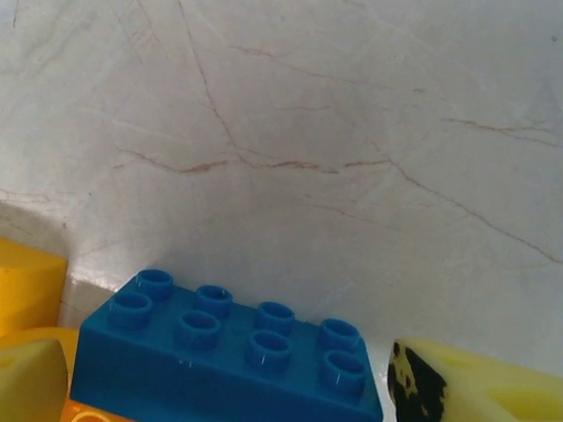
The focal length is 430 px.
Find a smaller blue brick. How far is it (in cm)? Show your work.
Location: (258, 383)
Opposite edges: (81, 330), (380, 413)
Size in pixels = sqrt((380 - 81)^2 + (413 - 330)^2) = 310 px
Actual size ≈ 5.8 cm
Depth = focal length * actual size / size in pixels = 430 * 5.8 / 310 = 8.0 cm
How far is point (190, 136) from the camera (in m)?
0.11
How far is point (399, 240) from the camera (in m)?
0.11
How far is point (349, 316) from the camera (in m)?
0.11
